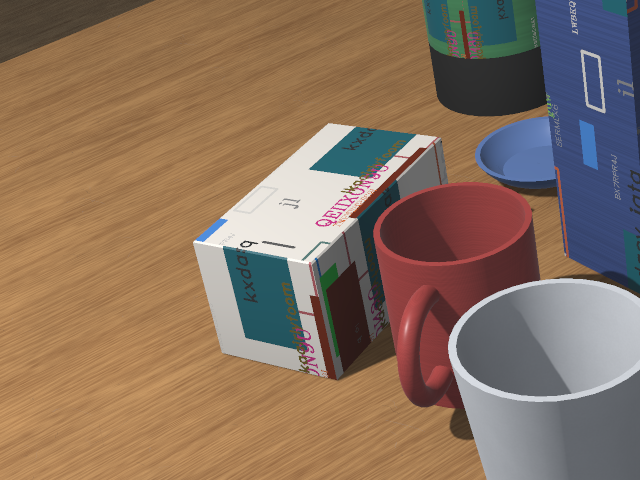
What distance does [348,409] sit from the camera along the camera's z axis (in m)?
0.710

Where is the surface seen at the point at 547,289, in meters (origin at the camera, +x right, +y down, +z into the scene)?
(0.088, 0.019, 0.578)

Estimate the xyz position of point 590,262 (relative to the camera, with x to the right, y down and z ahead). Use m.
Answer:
(0.139, 0.012, 0.771)

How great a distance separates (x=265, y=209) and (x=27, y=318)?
17.1 cm

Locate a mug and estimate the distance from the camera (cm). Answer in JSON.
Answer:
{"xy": [452, 284], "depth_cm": 65.9}

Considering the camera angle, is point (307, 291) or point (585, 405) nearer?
point (585, 405)

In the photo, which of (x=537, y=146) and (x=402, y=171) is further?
(x=537, y=146)

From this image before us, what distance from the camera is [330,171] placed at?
0.770 m

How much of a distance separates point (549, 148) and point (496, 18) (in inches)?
3.44

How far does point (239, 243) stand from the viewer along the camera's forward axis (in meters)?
0.724

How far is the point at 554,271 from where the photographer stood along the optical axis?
778 millimetres

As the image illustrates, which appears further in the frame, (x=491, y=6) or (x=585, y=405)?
(x=491, y=6)

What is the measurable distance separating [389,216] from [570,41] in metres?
0.119

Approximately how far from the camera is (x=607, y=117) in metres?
0.707

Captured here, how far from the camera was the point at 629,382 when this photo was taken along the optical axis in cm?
52.0

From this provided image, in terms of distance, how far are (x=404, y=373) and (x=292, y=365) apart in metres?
0.109

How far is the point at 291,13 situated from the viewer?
3.764 ft

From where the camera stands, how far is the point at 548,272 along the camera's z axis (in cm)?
77.9
